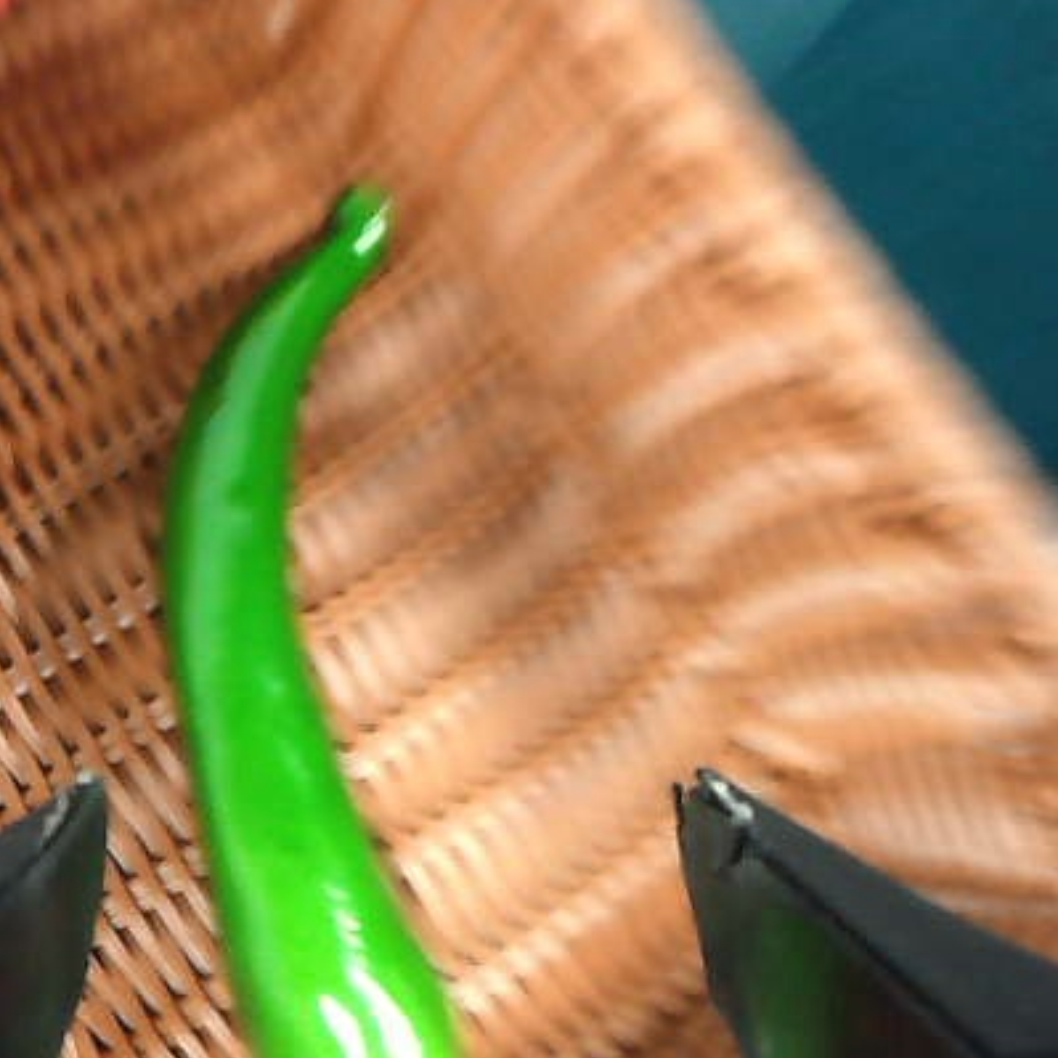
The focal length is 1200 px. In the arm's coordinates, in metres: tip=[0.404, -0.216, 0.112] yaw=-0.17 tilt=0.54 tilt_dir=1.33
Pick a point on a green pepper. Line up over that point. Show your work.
Green pepper: at (274, 730)
Where the gripper would land: (381, 807)
Error right in the image ≈ -0.017 m
Error up in the image ≈ 0.012 m
Image right, in the arm's axes = (cos(yaw), sin(yaw)) = (cos(-0.17), sin(-0.17)) = (0.986, -0.169)
Image up, in the arm's axes = (-sin(yaw), cos(yaw)) = (0.169, 0.986)
Move = error right * image right + error up * image up = -0.017 * (0.986, -0.169) + 0.012 * (0.169, 0.986) = (-0.015, 0.015) m
Goal = tip + move = (0.404, -0.216) + (-0.015, 0.015) = (0.389, -0.201) m
Length of the move = sqrt((-0.015)^2 + 0.015^2) = 0.021 m
Lined up to begin with (within 0.02 m)? 0.021 >= 0.02, so no
